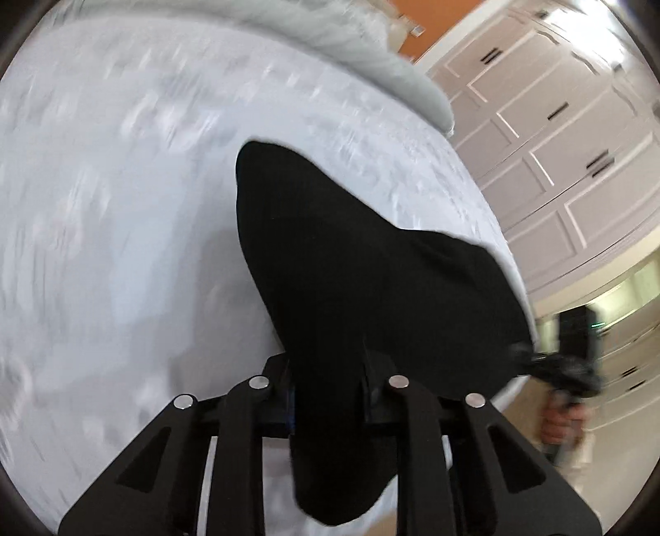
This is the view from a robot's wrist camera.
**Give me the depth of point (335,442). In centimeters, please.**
Roughly 8.1 centimeters

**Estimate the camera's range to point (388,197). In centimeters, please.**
Roughly 34.0 centimeters

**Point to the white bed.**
(123,205)

